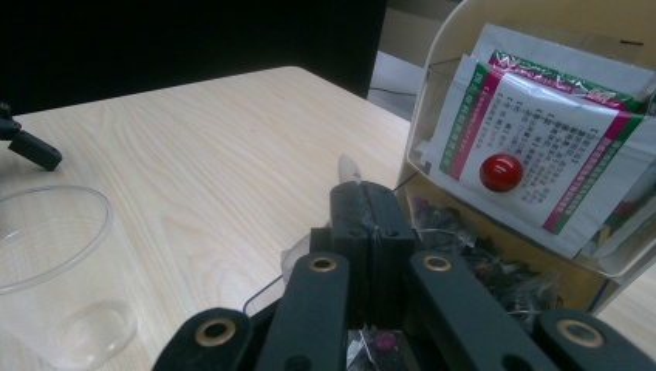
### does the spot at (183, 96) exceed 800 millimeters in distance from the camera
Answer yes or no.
no

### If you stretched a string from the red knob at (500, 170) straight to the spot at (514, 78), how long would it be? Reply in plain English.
Around 40 millimeters, point to point.

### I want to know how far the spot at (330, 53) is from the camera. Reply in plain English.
The spot at (330, 53) sits about 1205 millimeters away.

